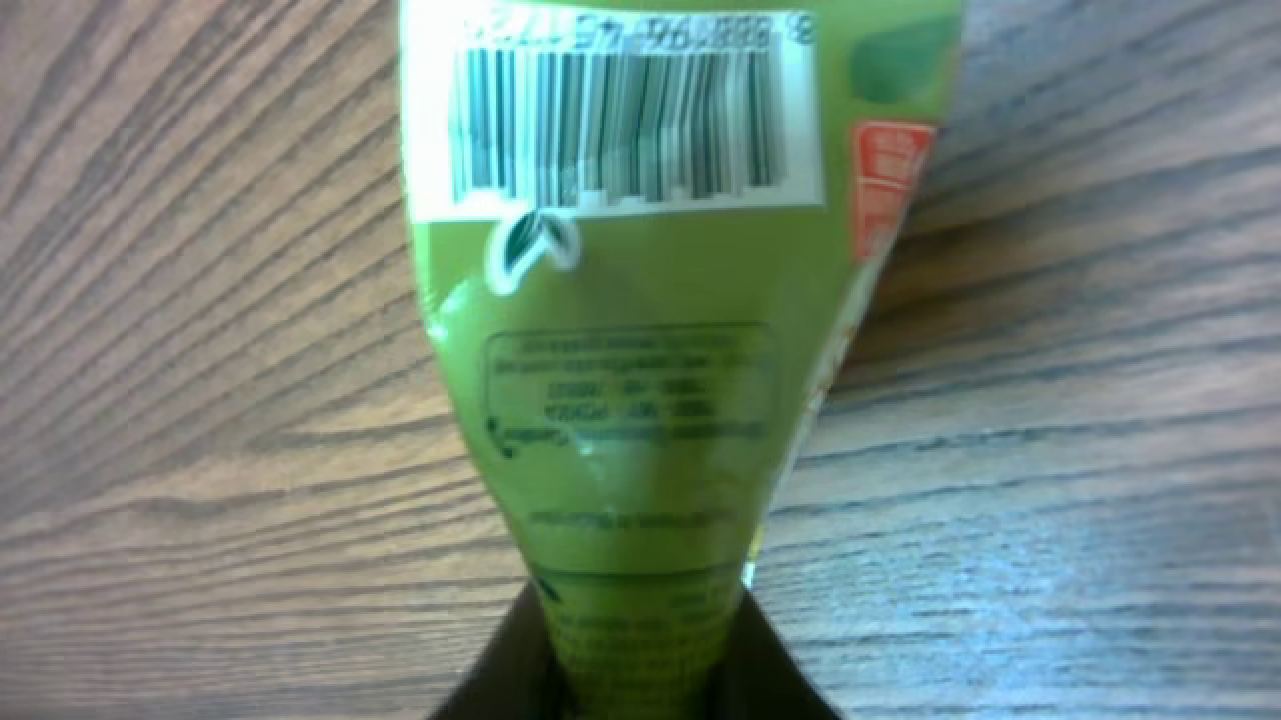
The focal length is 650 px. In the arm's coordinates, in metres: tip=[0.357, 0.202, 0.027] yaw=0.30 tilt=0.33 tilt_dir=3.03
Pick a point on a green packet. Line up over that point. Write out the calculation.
Green packet: at (669, 147)
Going straight down, the gripper lands at: (690, 482)
Error right in the image ≈ 0.009 m (as if seen from straight overhead; perspective puts the point's pixel left of the landing spot)
Error up in the image ≈ 0.062 m
Image right, in the arm's axes = (cos(yaw), sin(yaw)) = (cos(0.30), sin(0.30)) = (0.955, 0.296)
Image up, in the arm's axes = (-sin(yaw), cos(yaw)) = (-0.296, 0.955)
Move = error right * image right + error up * image up = 0.009 * (0.955, 0.296) + 0.062 * (-0.296, 0.955) = (-0.010, 0.062) m
New position = tip + move = (0.357, 0.202) + (-0.010, 0.062) = (0.347, 0.264) m
Distance to move = sqrt((-0.010)^2 + 0.062^2) = 0.063 m
Lined up before the move (within 0.02 m)? 0.063 >= 0.02, so no
